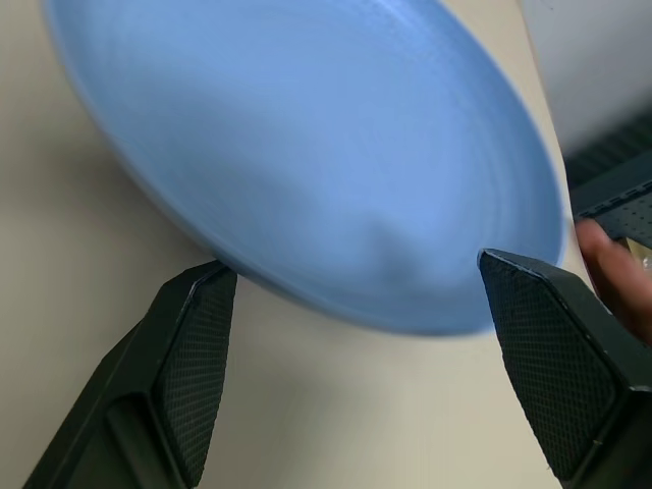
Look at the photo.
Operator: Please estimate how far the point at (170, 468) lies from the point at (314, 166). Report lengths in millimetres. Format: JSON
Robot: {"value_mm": 102}
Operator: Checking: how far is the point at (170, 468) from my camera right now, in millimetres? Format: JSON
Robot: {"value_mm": 64}
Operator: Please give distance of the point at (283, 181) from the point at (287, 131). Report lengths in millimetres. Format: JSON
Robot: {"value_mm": 22}
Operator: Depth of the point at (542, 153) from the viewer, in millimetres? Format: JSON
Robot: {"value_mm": 194}
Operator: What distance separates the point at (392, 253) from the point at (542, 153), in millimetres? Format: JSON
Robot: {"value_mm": 113}
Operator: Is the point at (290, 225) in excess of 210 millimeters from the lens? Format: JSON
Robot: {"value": false}
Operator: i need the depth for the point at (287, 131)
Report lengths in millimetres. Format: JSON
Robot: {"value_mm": 141}
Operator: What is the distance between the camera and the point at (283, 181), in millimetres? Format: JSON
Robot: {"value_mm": 130}
